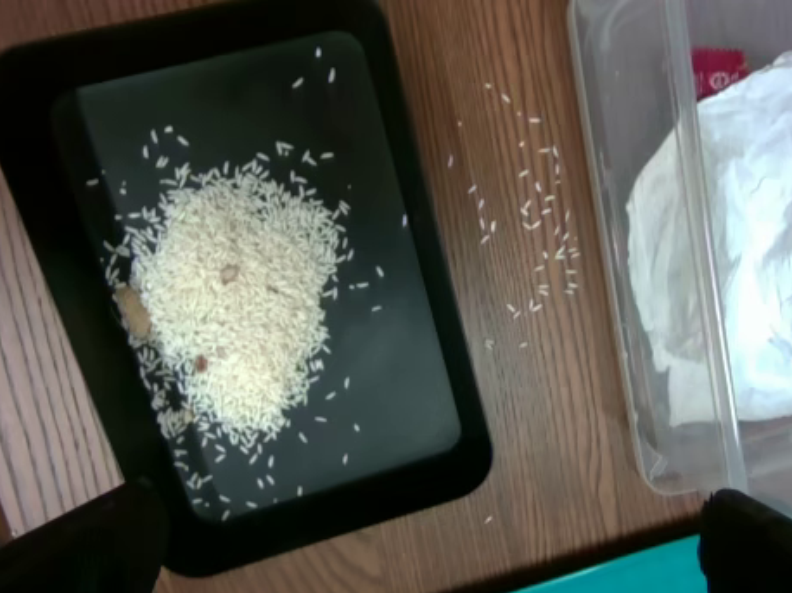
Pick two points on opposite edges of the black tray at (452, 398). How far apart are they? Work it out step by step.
True span ≈ 20.8 cm
Edge pixels: (62, 323), (437, 231)
Apparent span = sqrt((437 - 62)^2 + (323 - 231)^2) = 386 px
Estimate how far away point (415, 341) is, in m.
0.333
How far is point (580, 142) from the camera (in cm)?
33.1
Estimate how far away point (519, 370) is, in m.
0.346
